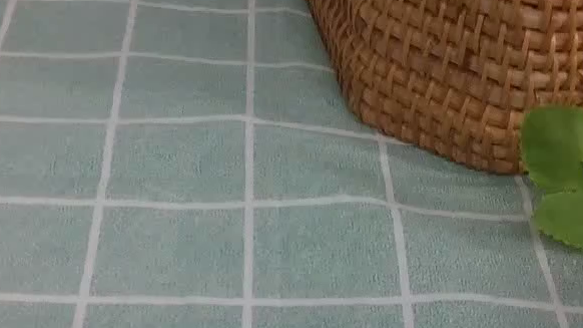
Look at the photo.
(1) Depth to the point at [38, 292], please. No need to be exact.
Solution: Around 265 millimeters.
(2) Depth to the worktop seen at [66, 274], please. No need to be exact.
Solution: Around 271 millimeters.
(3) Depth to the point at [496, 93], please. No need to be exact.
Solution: Around 300 millimeters.
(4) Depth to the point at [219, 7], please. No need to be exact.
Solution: Around 389 millimeters.
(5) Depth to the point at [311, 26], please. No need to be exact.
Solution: Around 384 millimeters.
